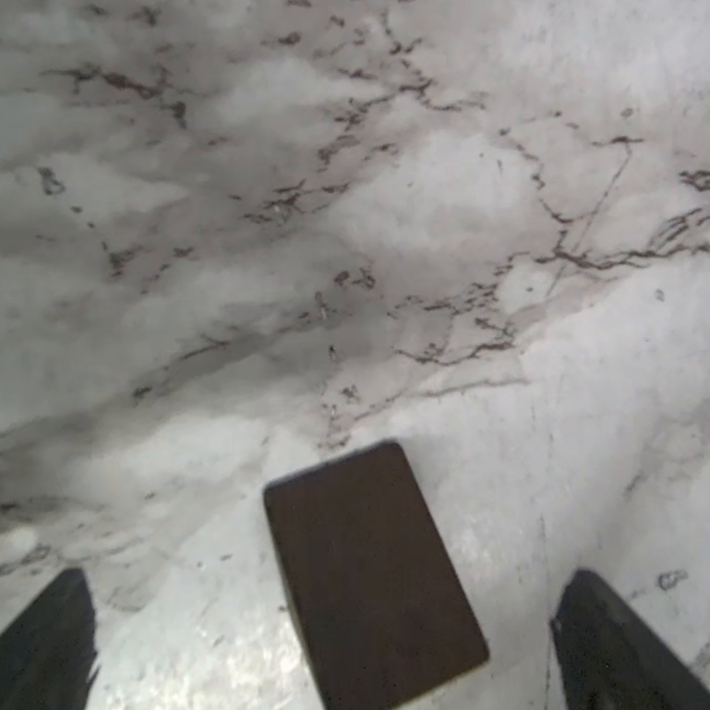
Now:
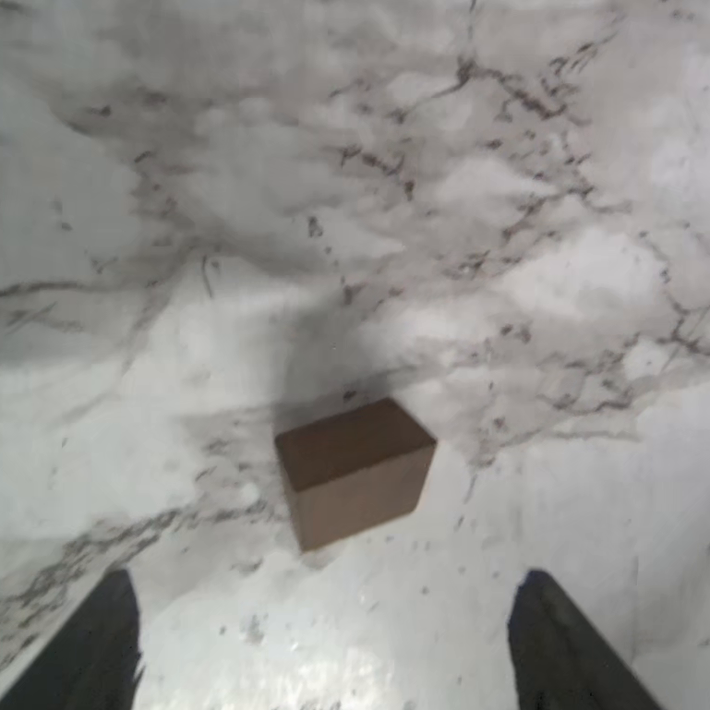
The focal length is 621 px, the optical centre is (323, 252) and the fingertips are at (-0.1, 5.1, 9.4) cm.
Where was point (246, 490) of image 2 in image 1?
[17, 536]
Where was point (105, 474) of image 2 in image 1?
out of view
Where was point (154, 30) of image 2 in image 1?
out of view
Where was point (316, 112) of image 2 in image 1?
[24, 23]
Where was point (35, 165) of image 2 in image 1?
out of view
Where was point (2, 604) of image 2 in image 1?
out of view
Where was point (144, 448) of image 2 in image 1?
out of view
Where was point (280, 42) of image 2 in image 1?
out of view
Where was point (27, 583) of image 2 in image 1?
out of view
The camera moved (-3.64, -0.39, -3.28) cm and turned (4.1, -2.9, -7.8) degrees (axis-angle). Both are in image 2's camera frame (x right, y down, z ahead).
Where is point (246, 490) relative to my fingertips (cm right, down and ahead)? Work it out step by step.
Match in image 1: (17, 536)
Lens distortion: small
Without the rotation = (17, 536) rotated by (-4.1, 2.9, 7.8) degrees = (7, 540)
Disparity in x = 7 − 246 = -239 px
Pixels from centre = 7 − 323 = -316 px
Depth = (focal length × move right − pixels from centre × move ahead) / disparity = (621 × (-3.64) − (-316) × (-3.28)) / (-239) = (-2260.44 − 1036.48) / (-239) = -3296.92 / (-239) = 13.8 cm
Right of the camera ≈ -1.7 cm
Down from the camera ≈ 5.0 cm
From the fingertips = (right, down, depth) − fingertips = (-1.7, 5.0, 13.8) − (-0.1, 5.1, 9.4) = (-1.6, -0.1, 4.4) cm
Between the fingers? no
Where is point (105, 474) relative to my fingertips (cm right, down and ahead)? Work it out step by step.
Match in image 1: out of view, so can't triangulate
Estimated depth ≈ 13.2 cm
Right of the camera ≈ -4.7 cm
Down from the camera ≈ 4.4 cm
From the fingertips = (right, down, depth) − fingertips = (-4.7, 4.4, 13.2) − (-0.1, 5.1, 9.4) = (-4.6, -0.7, 3.8) cm
Between the fingers? no
